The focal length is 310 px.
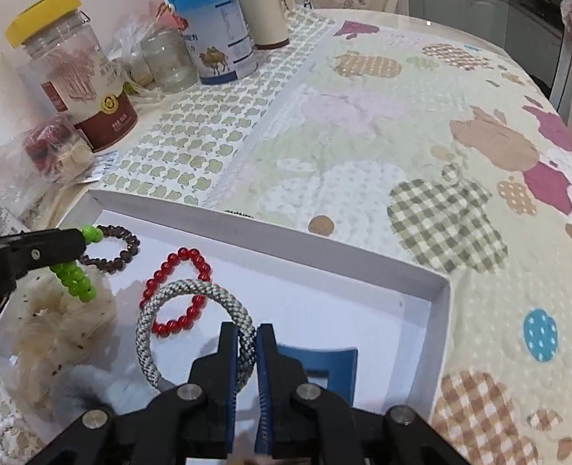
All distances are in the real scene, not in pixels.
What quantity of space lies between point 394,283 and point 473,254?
0.080 metres

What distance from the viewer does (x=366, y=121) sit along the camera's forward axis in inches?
12.74

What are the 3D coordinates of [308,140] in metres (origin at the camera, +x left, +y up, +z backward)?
(-0.026, 0.097, -0.313)

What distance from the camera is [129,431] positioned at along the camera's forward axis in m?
0.054

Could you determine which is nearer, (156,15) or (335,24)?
(156,15)

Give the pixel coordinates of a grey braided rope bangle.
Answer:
[190, 320]

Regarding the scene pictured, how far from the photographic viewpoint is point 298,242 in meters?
0.208

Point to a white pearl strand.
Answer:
(1,435)

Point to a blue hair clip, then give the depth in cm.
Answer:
(324, 373), 15.3 cm

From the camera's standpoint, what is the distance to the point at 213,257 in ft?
0.770

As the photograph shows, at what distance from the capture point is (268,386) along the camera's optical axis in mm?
81

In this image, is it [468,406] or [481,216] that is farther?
[481,216]

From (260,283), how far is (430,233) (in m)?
0.142

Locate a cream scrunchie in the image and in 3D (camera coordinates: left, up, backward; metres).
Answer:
(55, 336), at (0.173, -0.078, -0.173)

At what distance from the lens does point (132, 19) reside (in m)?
0.436

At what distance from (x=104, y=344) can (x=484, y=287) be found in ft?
0.972

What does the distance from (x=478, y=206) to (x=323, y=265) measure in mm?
159

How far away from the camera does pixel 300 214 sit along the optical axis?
0.253 m

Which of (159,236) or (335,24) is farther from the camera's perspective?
(335,24)

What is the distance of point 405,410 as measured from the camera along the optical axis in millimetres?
64

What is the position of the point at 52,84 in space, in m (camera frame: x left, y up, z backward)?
(0.303, 0.211, -0.285)
